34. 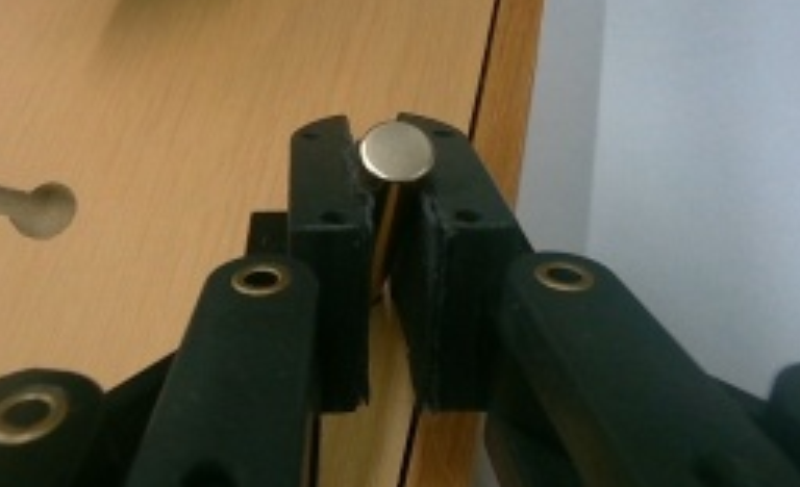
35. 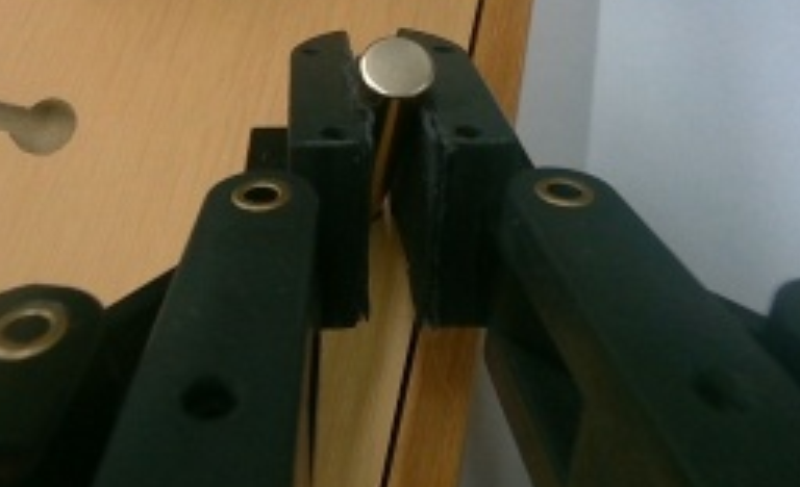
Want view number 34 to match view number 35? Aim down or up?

Down.

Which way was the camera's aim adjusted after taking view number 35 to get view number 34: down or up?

Up.

